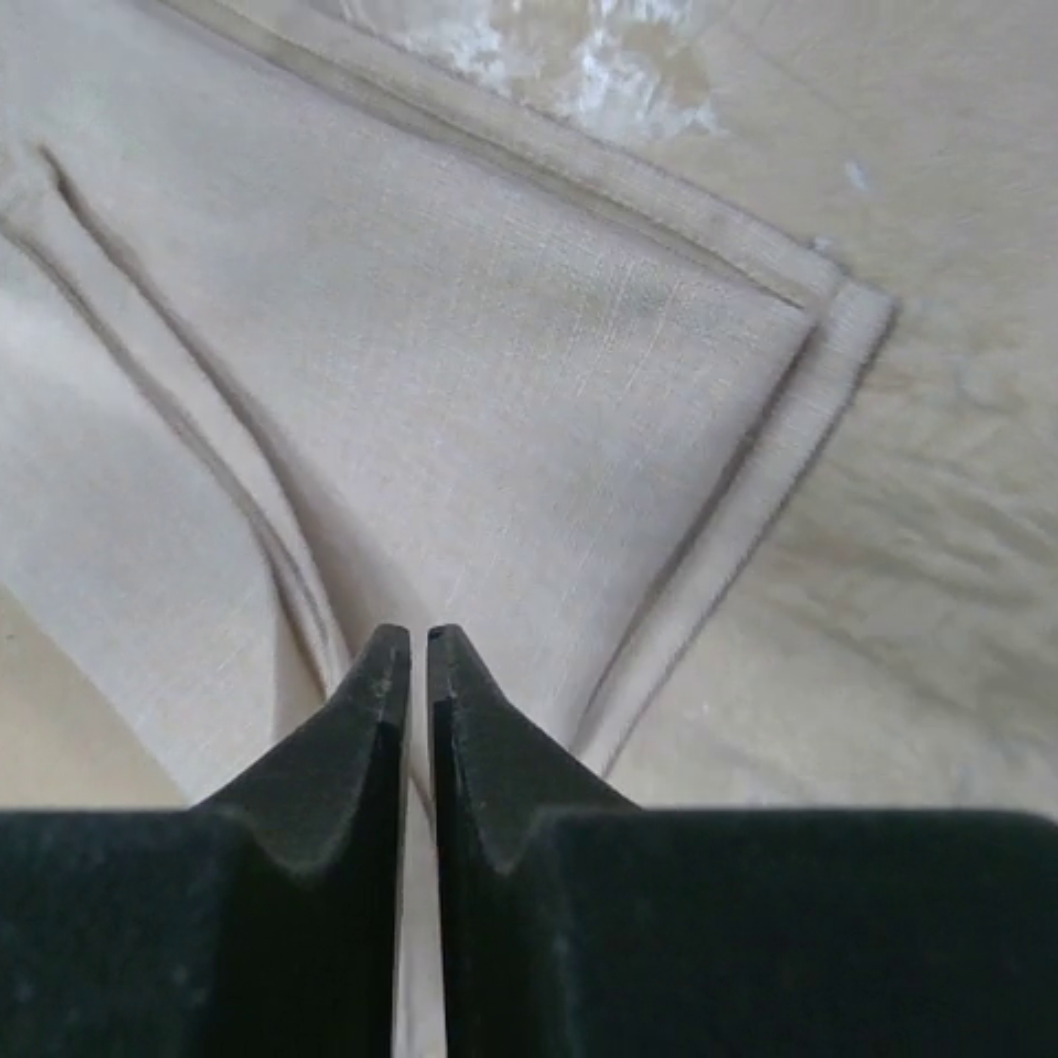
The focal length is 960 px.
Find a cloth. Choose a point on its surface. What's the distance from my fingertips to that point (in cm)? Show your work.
Where the fingertips would meet: pixel (417, 643), depth: about 15.0 cm
Cloth: pixel (316, 362), depth: about 22.7 cm
Ahead = object depth - fingertip depth = 22.7 - 15.0 = 7.7 cm
Right of the fingertips: about -2.5 cm
Down from the fingertips: about -5.8 cm
Straight-line distance = sqrt(ahead^2 + right^2 + down^2) = sqrt(7.7^2 + (-2.5)^2 + (-5.8)^2) = 10.0 cm
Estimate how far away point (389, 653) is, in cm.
12.8
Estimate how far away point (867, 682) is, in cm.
17.6
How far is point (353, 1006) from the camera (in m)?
0.065
